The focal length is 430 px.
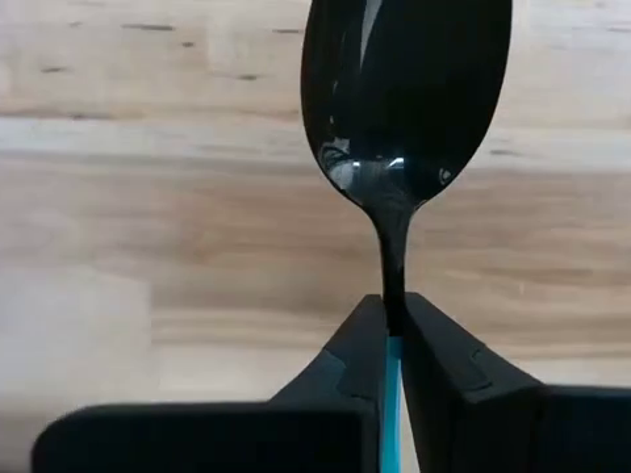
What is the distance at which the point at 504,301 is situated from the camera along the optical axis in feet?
0.427

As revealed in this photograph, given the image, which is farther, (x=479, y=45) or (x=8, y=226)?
(x=8, y=226)

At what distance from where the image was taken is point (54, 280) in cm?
13.8

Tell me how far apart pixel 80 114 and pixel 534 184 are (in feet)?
0.446

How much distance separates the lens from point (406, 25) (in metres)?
0.089

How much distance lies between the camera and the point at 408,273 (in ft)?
0.431

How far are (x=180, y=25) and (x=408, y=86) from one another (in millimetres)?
71

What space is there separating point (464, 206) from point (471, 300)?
3.0 cm

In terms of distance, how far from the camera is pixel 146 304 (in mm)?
138

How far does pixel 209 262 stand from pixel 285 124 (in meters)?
0.048

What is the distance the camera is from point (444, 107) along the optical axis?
0.093m

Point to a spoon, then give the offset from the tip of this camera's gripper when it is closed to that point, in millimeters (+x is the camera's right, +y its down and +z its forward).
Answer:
[405, 91], offset (1, -51, -15)

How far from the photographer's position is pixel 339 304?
13.4 centimetres

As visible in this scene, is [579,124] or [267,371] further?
[267,371]

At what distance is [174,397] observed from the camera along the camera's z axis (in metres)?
0.143

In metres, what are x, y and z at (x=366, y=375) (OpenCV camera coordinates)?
(0.008, 0.021, 0.064)

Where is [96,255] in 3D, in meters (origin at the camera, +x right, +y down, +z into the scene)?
(-0.067, 0.006, 0.136)

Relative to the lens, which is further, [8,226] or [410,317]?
[8,226]
